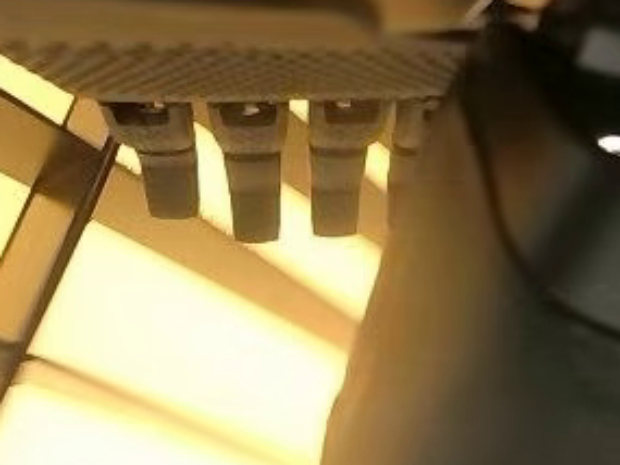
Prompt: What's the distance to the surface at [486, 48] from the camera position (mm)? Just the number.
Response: 63

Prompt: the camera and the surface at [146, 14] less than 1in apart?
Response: No

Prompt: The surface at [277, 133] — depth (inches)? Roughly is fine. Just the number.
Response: 5

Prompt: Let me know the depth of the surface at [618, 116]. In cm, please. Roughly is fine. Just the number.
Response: 5

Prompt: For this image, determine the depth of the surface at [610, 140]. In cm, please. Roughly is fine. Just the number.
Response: 5

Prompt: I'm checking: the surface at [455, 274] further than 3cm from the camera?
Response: Yes

